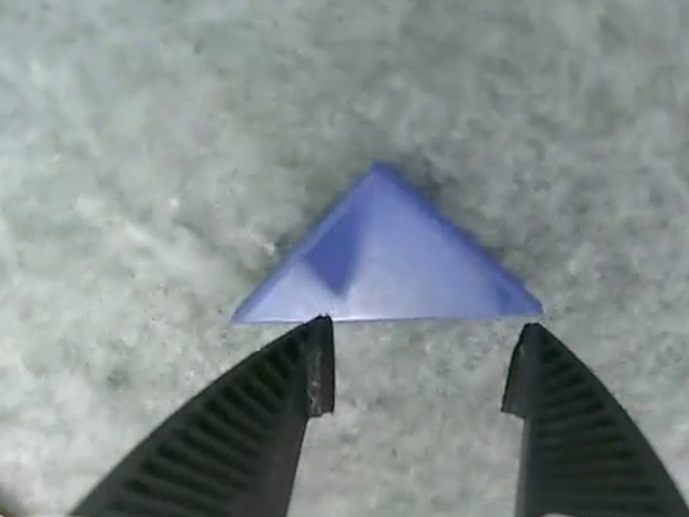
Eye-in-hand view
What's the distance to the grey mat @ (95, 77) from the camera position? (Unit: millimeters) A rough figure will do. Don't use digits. one hundred twenty-five millimetres
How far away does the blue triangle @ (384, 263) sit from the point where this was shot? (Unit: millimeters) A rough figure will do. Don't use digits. one hundred thirty millimetres
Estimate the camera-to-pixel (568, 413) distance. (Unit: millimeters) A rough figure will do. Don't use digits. ninety-eight millimetres
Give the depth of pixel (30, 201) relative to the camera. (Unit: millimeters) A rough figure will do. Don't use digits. one hundred thirty-nine millimetres
